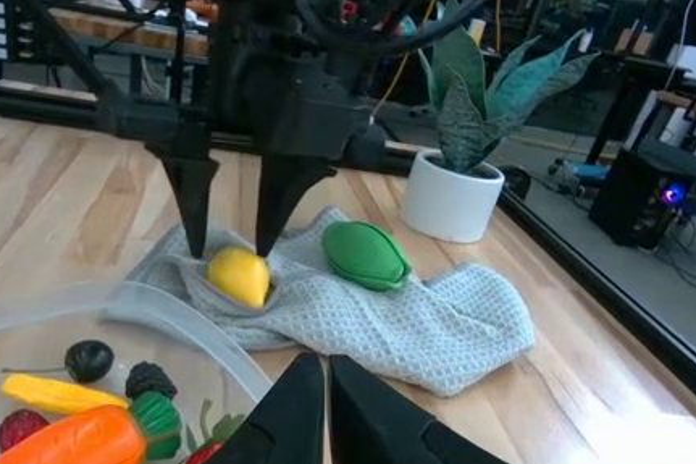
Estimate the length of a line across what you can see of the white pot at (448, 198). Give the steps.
Actual span ≈ 9.5 cm
Edge pixels: (408, 187), (494, 209)
Span in the image = √((494 − 408)² + (209 − 187)²) = 89 px
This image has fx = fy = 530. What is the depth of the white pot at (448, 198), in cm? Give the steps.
Distance = focal length × actual span ÷ span in the image = 530 × 9.5 ÷ 89 = 56.6 cm
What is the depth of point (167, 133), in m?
0.311
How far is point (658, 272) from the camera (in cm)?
303.0
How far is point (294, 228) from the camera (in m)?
0.533
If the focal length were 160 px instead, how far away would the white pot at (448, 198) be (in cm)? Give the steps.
Distance = focal length × actual span ÷ span in the image = 160 × 9.5 ÷ 89 = 17.1 cm
